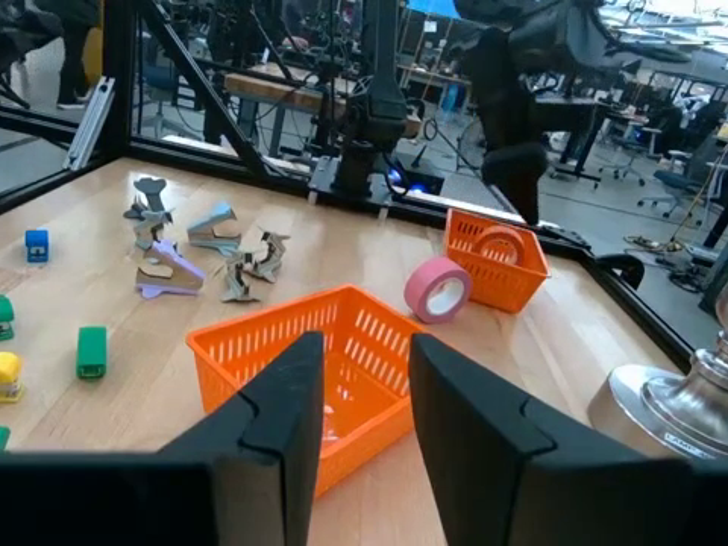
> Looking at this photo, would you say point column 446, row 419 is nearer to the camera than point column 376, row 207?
Yes.
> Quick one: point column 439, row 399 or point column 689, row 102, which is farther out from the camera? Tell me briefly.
That's point column 689, row 102.
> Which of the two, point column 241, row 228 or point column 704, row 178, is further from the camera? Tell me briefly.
Point column 704, row 178, I'd say.
